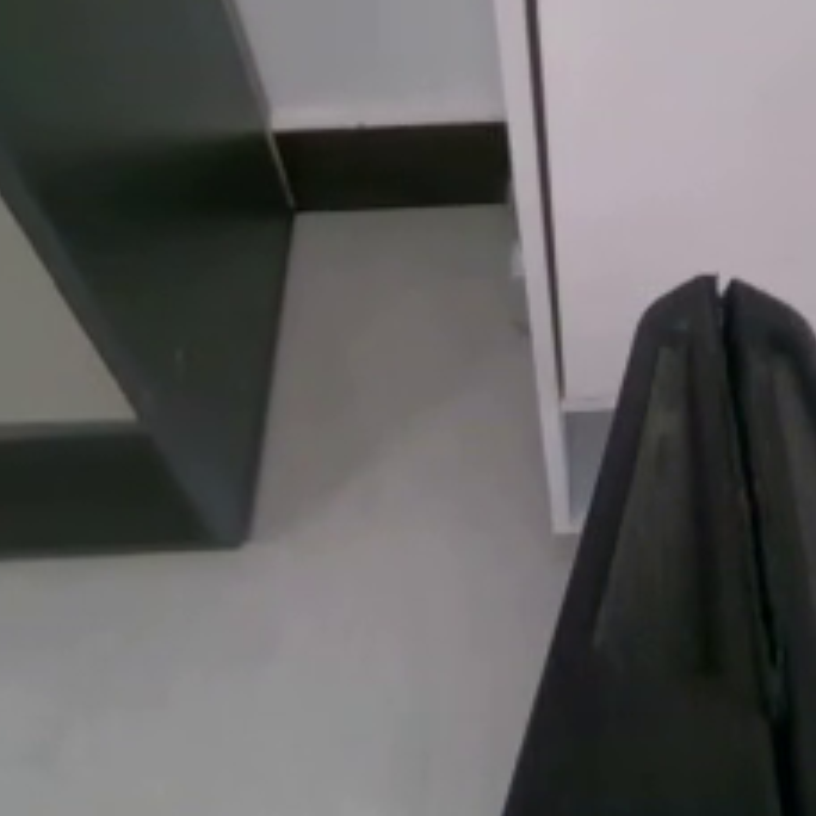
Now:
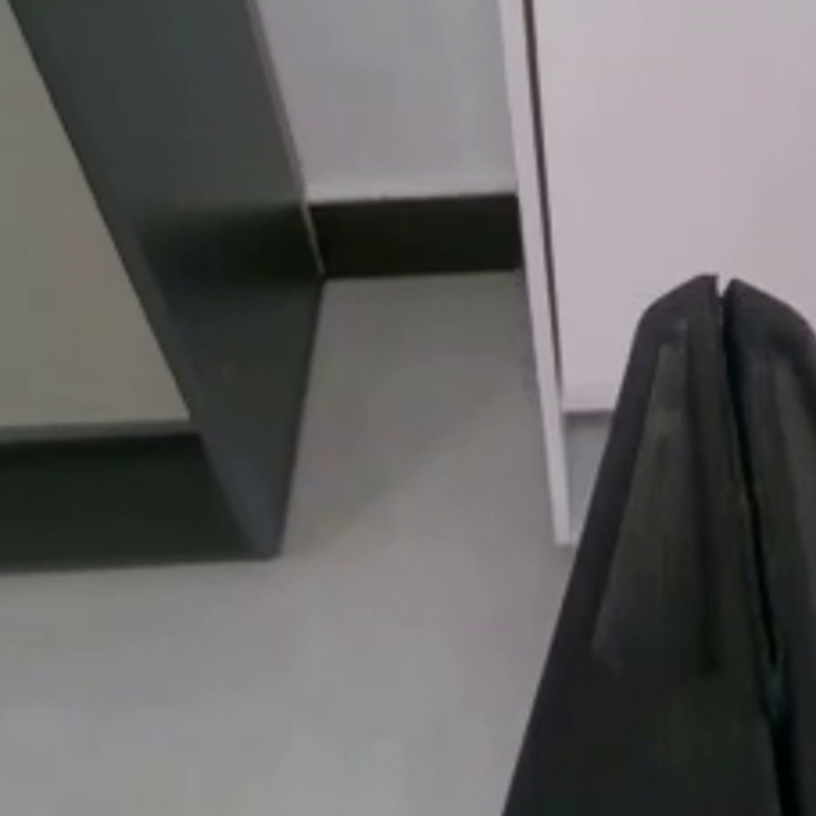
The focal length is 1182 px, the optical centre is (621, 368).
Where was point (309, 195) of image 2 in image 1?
[274, 122]
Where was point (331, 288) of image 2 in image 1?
[302, 223]
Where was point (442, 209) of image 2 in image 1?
[429, 136]
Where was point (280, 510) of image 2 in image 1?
[247, 490]
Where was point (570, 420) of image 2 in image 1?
[568, 414]
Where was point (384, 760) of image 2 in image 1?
[366, 779]
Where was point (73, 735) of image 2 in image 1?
[26, 747]
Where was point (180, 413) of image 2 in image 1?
[126, 413]
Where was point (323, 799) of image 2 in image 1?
out of view
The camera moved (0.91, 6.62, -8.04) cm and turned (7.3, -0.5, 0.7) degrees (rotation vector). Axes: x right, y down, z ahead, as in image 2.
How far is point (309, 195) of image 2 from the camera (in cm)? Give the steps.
Match in image 1: (274, 122)
Lens distortion: small
Without the rotation = (274, 122) rotated by (-7.3, 0.5, -0.7) degrees = (289, 280)
Parallax in y = 280 - 195 = 85 px
Pixels from centre = 280 - 368 = -88 px
Depth = (focal length * move down - pixels from centre * move ahead) / parallax = (1182 * 6.62 - (-88) * (-8.04)) / 85 = (7824.84 - 707.52) / 85 = 7117.32 / 85 = 83.7 cm
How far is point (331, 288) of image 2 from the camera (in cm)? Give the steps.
Match in image 1: (302, 223)
Lens distortion: small
Without the rotation = (302, 223) rotated by (-7.3, 0.5, -0.7) degrees = (314, 378)
Parallax in y = 378 - 288 = 90 px
Pixels from centre = 378 - 368 = 10 px
Depth = (focal length * move down - pixels from centre * move ahead) / parallax = (1182 * 6.62 - 10 * (-8.04)) / 90 = (7824.84 - (-80.4)) / 90 = 7905.24 / 90 = 87.8 cm
